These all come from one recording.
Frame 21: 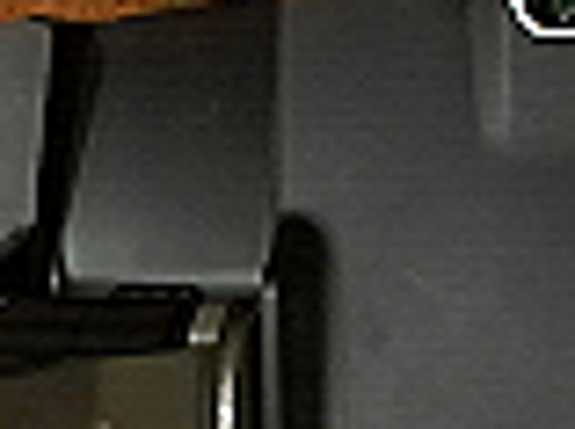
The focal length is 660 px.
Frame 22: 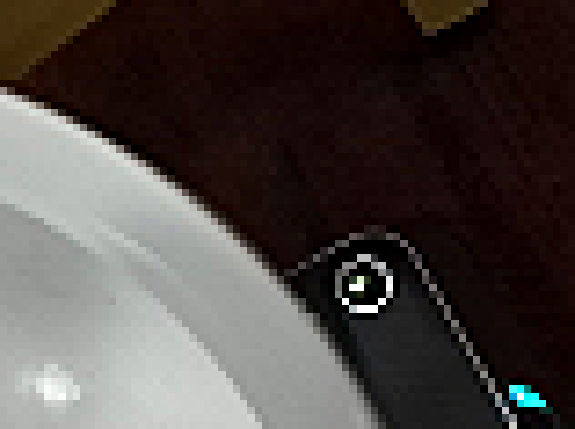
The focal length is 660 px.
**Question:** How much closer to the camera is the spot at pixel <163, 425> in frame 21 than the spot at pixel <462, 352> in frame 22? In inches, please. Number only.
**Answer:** 10.9

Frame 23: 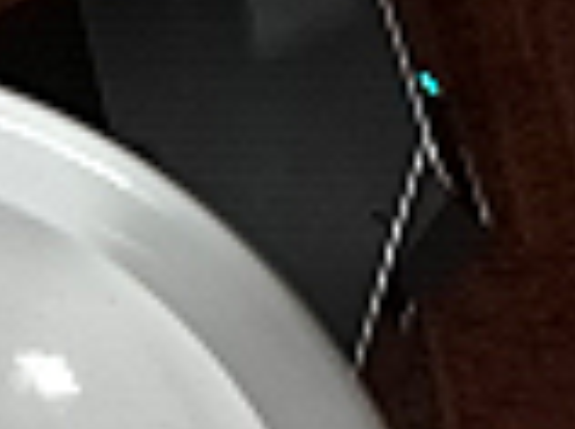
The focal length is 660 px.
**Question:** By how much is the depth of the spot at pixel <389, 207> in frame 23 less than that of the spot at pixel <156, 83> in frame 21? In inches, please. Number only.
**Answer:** 3.2

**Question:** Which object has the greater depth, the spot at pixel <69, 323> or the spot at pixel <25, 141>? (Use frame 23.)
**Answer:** spot at pixel <69, 323>

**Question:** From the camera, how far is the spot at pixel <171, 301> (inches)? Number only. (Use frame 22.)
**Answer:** 4.9

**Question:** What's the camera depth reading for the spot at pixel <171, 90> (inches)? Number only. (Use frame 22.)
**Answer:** 45.1

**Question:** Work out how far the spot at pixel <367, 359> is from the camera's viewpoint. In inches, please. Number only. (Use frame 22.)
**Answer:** 24.5

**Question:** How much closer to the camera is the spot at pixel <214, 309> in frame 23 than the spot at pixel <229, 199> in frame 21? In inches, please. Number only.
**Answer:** 14.2

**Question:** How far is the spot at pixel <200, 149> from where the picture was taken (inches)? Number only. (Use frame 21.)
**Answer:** 19.3

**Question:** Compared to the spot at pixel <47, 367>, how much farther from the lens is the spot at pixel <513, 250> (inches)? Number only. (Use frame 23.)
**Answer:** 21.5

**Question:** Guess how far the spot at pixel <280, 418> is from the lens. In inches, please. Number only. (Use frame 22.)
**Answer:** 4.6

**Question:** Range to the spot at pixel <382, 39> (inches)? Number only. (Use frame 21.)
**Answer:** 17.4

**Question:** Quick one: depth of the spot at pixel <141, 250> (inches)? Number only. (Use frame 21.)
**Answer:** 18.8

